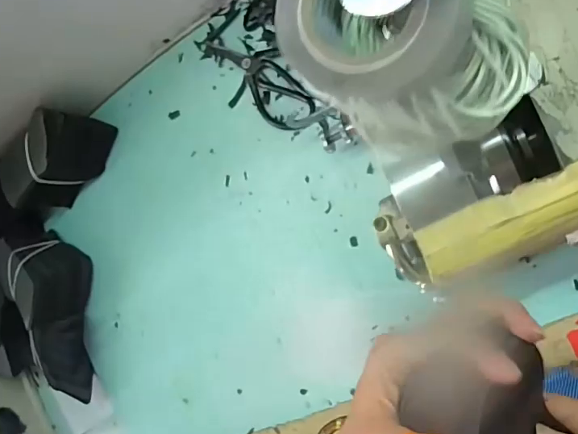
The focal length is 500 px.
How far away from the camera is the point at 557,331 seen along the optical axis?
1.402ft

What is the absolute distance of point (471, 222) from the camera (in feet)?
1.078

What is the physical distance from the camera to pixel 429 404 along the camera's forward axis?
0.696 ft

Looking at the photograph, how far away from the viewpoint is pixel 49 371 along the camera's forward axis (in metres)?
0.669

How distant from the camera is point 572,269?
16.65 inches

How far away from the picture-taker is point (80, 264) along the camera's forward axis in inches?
26.37

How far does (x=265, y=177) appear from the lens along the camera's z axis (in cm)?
56.7

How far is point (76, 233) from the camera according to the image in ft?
2.325
